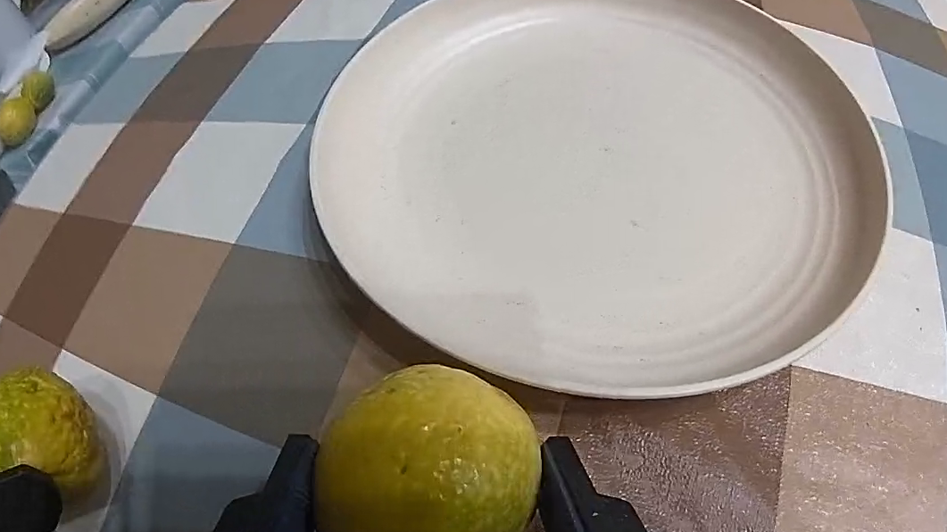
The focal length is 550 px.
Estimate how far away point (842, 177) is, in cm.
14.4
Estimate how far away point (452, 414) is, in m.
0.102
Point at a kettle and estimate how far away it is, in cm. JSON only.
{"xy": [3, 41], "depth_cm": 65.6}
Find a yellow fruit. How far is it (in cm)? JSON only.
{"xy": [429, 472], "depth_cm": 9.6}
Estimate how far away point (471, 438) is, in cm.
9.9
